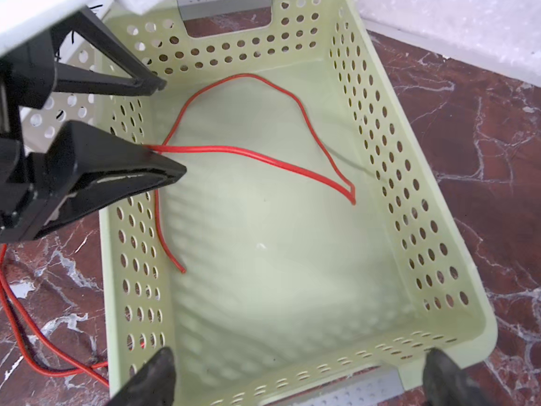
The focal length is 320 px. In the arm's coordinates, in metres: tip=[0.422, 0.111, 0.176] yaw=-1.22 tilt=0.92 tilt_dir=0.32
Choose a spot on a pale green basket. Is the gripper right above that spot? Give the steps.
Pale green basket: pixel (321, 289)
Where the gripper would land: (283, 351)
Gap right in the picture: about 0.030 m
Gap up in the picture: about 0.042 m
Picture right, in the arm's axes = (cos(yaw), sin(yaw)) = (cos(-1.22), sin(-1.22)) = (0.344, -0.939)
Picture up, in the arm's axes = (-sin(yaw), cos(yaw)) = (0.939, 0.344)
Move = gap right * picture right + gap up * picture up = 0.030 * (0.344, -0.939) + 0.042 * (0.939, 0.344) = (0.050, -0.014) m
New position = tip + move = (0.422, 0.111) + (0.050, -0.014) = (0.472, 0.097) m
Length of the move = sqrt(0.050^2 + (-0.014)^2) = 0.052 m
Lined up (within 0.02 m)? 0.052 >= 0.02, so no
